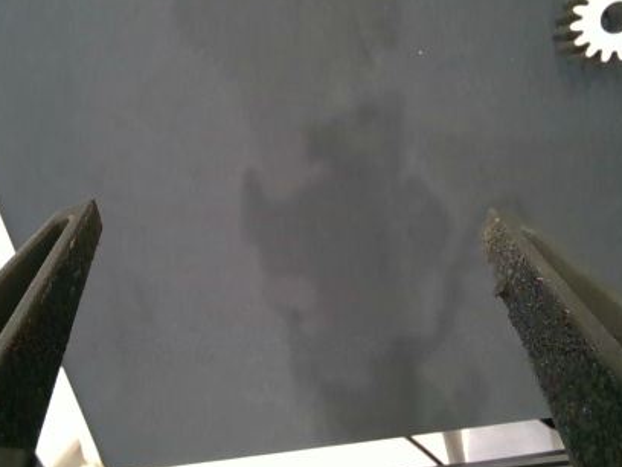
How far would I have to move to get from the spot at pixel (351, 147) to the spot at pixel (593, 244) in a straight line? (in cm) 15.9 centimeters
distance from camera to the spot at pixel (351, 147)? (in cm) 31.9 centimeters
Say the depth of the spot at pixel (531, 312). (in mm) 108 millimeters
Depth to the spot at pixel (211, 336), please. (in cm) 36.0 centimeters
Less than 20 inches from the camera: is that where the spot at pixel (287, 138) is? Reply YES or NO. YES
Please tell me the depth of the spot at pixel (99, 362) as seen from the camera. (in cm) 37.3 centimeters
